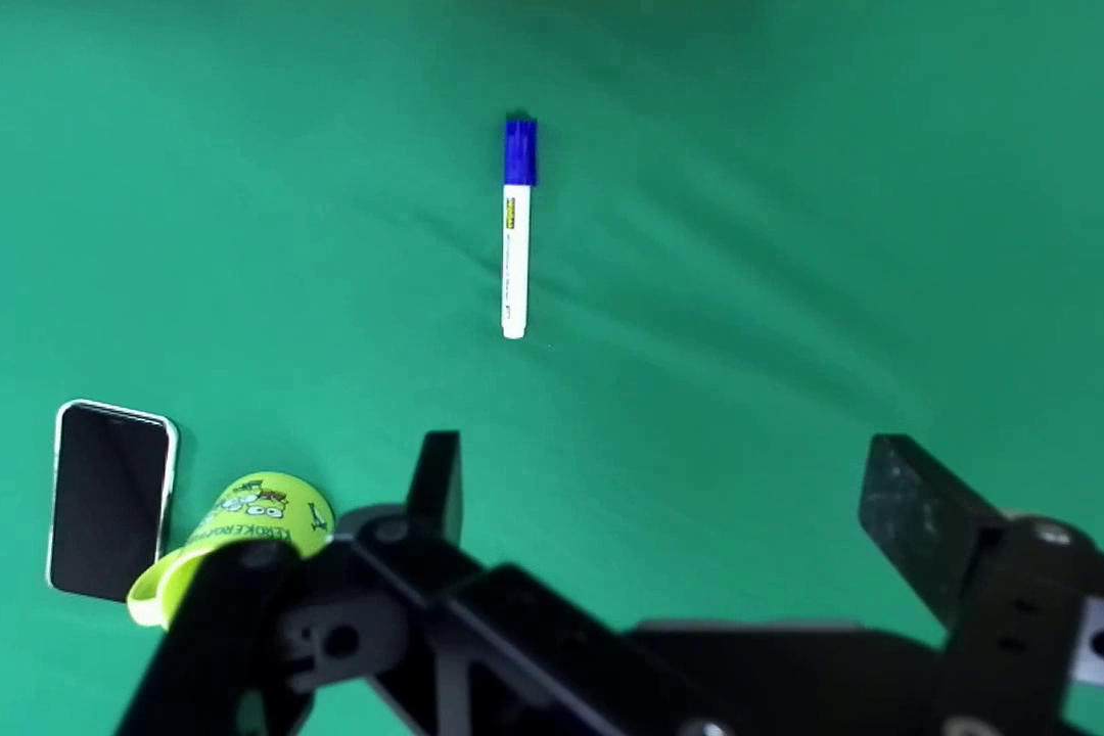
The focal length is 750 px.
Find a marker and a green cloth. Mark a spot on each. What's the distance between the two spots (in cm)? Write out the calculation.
Marker: pixel (515, 234), depth ≈ 45.8 cm
Green cloth: pixel (737, 124), depth ≈ 45.4 cm
Gap in the image plane ≈ 15.0 cm
Depth gap = 45.8 − 45.4 = 0.4 cm
Distance = √(gap in the image plane² + depth gap²) = √(15.0² + 0.4²) = 15.0 cm
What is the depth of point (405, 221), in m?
0.463
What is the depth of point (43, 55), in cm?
42.4
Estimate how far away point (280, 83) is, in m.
0.434
